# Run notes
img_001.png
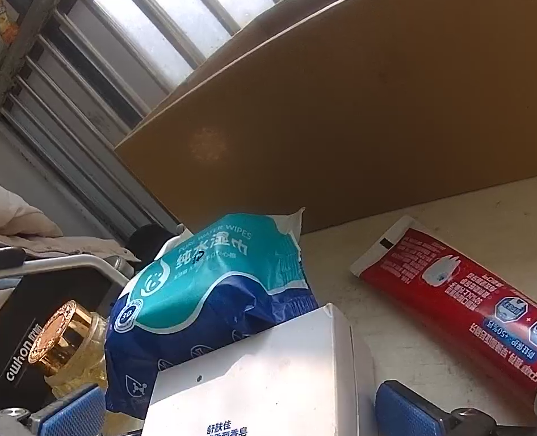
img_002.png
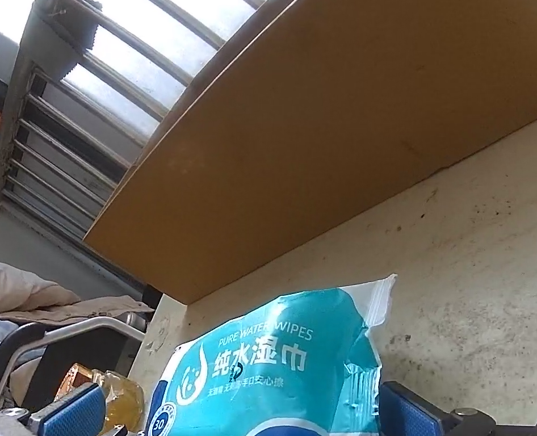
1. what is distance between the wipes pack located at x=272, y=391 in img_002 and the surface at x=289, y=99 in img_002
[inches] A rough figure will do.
Approximately 5 inches
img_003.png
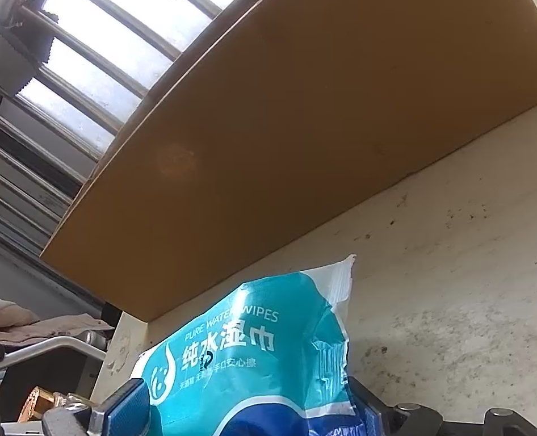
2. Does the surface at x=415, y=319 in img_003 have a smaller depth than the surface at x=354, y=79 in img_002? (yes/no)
Yes
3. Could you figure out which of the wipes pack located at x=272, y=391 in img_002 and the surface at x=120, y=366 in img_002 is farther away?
The surface at x=120, y=366 in img_002
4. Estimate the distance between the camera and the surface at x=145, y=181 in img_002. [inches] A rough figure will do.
Approximately 10 inches
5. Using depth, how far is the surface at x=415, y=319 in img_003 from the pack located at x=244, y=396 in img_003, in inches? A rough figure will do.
Approximately 3 inches
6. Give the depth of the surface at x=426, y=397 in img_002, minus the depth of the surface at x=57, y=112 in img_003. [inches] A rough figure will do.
-29 inches
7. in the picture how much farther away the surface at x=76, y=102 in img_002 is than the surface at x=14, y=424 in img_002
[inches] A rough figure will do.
Approximately 34 inches
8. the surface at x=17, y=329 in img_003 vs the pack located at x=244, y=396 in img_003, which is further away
The surface at x=17, y=329 in img_003
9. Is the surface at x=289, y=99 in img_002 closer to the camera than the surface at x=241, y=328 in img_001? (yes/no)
No
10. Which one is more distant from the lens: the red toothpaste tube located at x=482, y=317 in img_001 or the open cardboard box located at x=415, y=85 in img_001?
The open cardboard box
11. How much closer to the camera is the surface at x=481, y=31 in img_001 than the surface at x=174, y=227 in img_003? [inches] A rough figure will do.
4 inches
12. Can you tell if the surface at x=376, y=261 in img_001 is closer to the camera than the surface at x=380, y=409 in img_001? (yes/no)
No
